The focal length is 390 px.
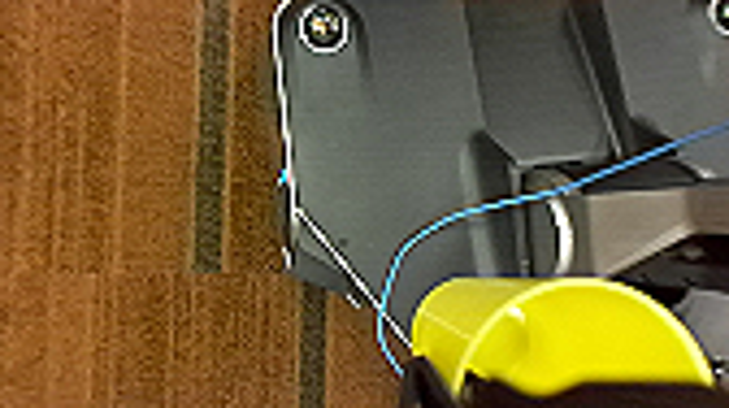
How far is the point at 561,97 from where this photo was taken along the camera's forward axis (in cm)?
48.8

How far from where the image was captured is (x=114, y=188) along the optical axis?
0.658m

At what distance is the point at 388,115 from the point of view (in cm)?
44.4

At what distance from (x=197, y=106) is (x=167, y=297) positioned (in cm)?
33.1

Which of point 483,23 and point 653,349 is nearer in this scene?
point 653,349

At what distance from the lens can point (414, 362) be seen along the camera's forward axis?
0.427ft

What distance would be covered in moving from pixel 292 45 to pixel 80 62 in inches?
17.95

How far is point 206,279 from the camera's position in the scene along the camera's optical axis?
67.8cm

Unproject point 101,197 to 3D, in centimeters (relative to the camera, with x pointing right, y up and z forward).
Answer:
(-43.6, 1.1, 65.4)

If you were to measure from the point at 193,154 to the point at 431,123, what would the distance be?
0.435m

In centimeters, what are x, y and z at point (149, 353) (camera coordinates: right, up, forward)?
(-36.3, -25.3, 66.5)

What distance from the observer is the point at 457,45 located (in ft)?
1.521

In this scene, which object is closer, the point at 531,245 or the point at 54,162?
the point at 531,245

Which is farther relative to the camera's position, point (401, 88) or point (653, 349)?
point (401, 88)

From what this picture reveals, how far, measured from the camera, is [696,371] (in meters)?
0.123

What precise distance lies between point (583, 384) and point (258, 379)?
0.701 m

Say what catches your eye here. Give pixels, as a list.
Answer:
- small yellow bowl (553, 336)

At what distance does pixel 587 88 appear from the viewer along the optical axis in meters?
0.496
